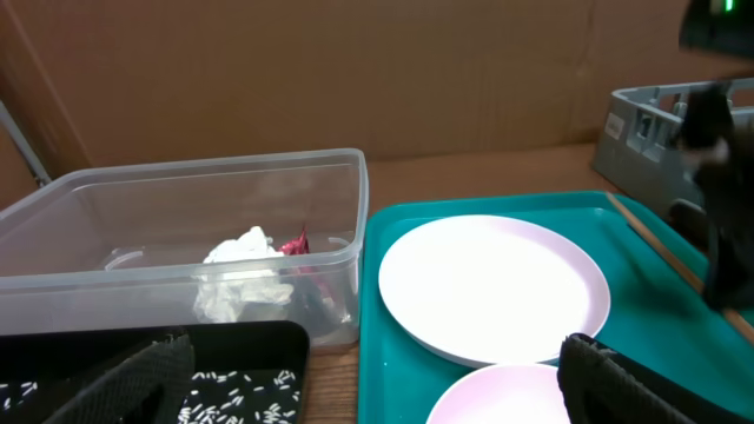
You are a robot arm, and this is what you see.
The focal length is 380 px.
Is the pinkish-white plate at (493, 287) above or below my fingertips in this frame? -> above
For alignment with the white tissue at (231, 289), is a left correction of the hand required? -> yes
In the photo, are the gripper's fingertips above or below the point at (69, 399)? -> above
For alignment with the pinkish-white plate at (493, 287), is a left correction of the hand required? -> no
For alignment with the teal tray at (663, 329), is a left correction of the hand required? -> no
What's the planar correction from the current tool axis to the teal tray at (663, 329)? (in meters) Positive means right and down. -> 0.219, 0.135
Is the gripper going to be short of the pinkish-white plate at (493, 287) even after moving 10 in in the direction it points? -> no
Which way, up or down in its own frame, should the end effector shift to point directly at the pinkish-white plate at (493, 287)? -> down
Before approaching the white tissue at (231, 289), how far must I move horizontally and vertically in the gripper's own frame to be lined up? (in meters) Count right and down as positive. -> -0.096, 0.084
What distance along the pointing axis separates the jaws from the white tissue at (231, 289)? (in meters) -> 0.134
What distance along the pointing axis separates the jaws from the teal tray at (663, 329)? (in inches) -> 6.0
